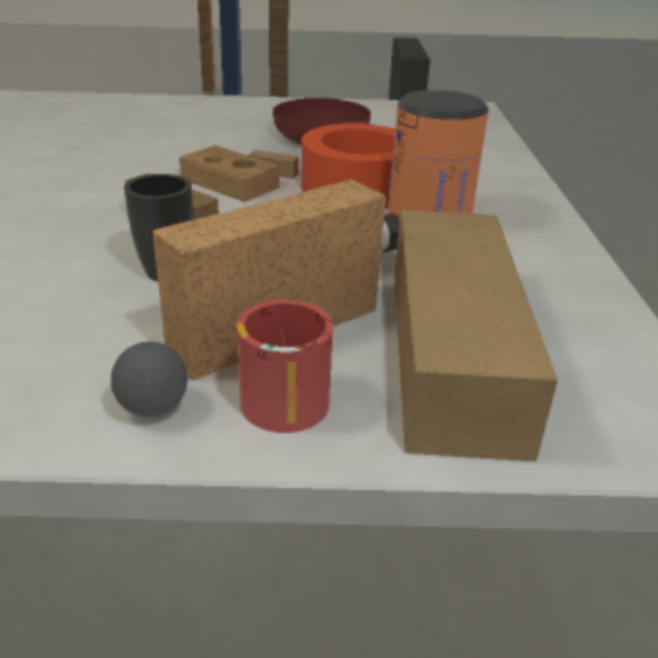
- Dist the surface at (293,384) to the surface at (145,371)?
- 8.0 cm
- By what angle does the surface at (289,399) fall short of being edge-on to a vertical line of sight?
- 0°
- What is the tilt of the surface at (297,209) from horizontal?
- 1°
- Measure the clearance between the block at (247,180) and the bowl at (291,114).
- 9.0 cm
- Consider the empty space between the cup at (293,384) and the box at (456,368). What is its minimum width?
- 4.3 cm
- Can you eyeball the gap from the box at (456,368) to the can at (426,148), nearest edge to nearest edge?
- 6.5 cm
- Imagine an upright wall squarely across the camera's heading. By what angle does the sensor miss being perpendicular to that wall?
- 57°
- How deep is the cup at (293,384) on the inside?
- 5.3 cm
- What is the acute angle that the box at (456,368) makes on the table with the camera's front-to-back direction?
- 1°
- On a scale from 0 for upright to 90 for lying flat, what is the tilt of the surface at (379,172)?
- 0°
